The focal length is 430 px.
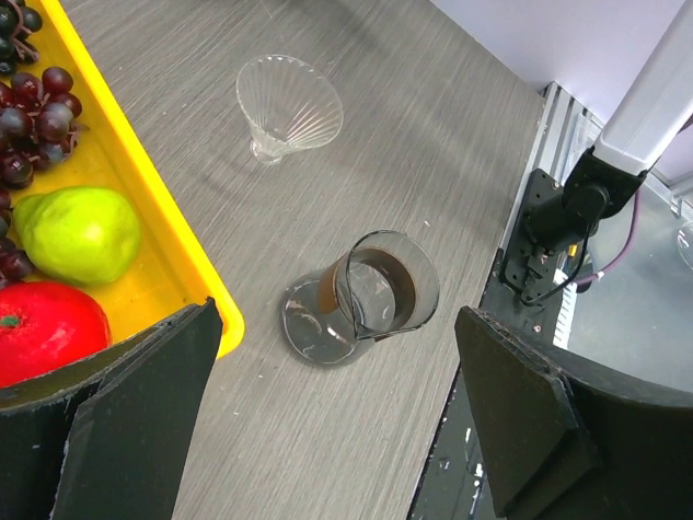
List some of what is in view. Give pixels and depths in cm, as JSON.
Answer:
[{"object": "dripper", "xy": [287, 105], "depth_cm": 41.4}, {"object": "tabletop", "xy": [291, 419], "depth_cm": 35.6}]

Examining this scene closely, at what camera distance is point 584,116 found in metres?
0.710

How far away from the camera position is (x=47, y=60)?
0.353 meters

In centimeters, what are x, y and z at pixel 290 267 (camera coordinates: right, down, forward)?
(-5.2, 0.7, 40.2)

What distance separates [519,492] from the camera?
0.327 ft

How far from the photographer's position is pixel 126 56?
40.5 cm

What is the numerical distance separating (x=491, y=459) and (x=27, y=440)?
0.107 m

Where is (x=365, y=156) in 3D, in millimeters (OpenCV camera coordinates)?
(21, -117, 486)

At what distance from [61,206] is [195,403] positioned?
0.215 metres

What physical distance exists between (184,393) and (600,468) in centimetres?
10.2

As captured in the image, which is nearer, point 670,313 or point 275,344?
point 275,344

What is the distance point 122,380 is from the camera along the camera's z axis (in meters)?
0.086

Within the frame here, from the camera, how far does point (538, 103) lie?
2.190 feet

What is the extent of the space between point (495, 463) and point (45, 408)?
10.4 centimetres

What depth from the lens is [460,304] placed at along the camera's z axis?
1.542 feet

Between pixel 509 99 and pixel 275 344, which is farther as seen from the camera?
pixel 509 99

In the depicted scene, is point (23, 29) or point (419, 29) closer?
point (23, 29)

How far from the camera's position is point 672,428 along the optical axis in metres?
0.055
